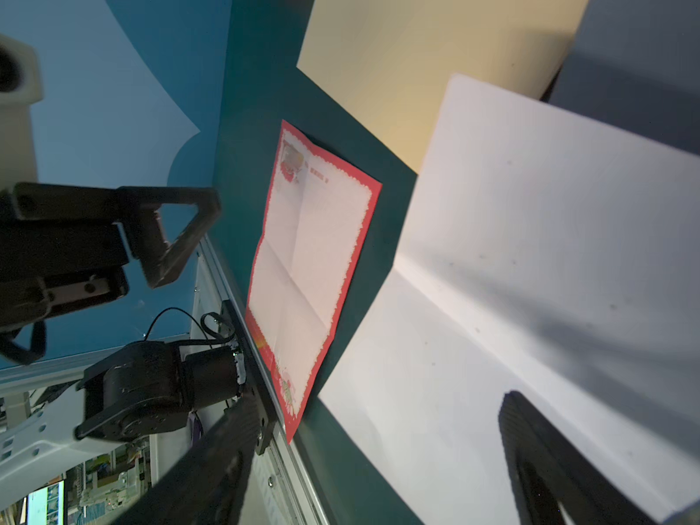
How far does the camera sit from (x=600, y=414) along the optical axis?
0.105 m

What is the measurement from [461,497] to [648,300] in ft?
0.416

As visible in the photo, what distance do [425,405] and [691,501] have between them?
10.3 cm

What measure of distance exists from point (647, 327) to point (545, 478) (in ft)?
0.213

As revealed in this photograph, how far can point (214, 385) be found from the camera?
372 mm

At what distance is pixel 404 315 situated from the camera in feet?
0.586

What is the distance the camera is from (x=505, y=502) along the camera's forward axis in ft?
0.450

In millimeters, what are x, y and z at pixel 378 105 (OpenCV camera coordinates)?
(19, -95, 185)

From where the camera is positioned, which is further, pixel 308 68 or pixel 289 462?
pixel 289 462

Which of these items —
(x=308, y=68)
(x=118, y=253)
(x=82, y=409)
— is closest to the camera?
(x=118, y=253)

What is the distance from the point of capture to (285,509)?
1.059ft

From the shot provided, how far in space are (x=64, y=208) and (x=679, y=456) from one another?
278 millimetres

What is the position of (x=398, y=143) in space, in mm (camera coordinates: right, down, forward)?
(30, -67, 172)

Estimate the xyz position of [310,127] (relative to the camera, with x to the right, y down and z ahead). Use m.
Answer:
(-0.034, -0.111, 0.256)

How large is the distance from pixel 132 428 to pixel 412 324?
0.305 m

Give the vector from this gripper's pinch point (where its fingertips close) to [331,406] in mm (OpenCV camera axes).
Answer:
(-21, 64, 153)

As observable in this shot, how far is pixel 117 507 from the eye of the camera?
2684 millimetres

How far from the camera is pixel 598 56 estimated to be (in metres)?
0.096

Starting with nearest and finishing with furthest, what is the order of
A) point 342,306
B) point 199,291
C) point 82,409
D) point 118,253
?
point 118,253
point 342,306
point 82,409
point 199,291

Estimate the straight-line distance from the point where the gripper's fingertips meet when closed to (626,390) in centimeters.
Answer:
9.0

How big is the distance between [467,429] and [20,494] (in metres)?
0.382

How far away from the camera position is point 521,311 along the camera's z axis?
0.409 ft

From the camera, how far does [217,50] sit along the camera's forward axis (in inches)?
17.19

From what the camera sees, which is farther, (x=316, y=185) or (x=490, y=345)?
(x=316, y=185)

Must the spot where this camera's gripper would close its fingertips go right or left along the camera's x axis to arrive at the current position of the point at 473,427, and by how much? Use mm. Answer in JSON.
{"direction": "right", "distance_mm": 55}

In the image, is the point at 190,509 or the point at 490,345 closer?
the point at 190,509

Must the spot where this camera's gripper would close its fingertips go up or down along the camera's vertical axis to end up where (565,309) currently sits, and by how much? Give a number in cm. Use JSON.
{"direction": "up", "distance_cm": 2.9}
